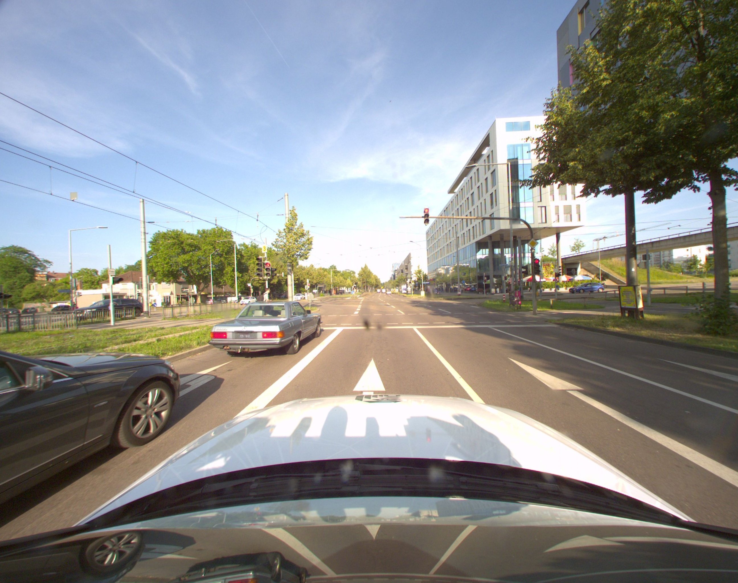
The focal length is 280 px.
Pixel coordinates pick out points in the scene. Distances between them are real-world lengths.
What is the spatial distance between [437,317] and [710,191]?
10129mm

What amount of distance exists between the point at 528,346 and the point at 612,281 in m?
66.5

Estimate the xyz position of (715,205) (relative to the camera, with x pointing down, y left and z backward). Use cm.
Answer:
(-227, -936, -758)

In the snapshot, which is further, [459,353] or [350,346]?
[350,346]

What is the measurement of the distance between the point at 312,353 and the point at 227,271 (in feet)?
188

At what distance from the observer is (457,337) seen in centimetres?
873

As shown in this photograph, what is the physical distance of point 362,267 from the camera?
246 feet

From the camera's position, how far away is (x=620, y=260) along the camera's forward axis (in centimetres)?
6300

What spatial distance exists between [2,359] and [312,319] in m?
6.54

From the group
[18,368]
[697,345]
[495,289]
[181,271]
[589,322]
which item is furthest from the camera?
[181,271]

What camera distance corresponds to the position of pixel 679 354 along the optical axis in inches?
241

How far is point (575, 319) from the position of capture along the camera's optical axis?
1182cm

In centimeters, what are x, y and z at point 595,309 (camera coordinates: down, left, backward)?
(113, -1262, -1572)

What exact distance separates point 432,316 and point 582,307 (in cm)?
977

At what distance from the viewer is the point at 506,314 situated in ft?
51.3

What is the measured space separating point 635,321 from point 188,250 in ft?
197

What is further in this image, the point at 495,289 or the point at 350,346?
the point at 495,289

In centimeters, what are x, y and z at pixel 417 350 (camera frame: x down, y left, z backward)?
(151, -109, -698)

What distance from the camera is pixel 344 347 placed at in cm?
747

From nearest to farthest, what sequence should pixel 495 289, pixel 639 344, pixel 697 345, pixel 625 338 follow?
1. pixel 697 345
2. pixel 639 344
3. pixel 625 338
4. pixel 495 289

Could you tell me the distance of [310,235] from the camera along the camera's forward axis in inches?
738

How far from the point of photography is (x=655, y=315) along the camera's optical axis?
38.8 ft

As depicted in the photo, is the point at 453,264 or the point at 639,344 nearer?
the point at 639,344
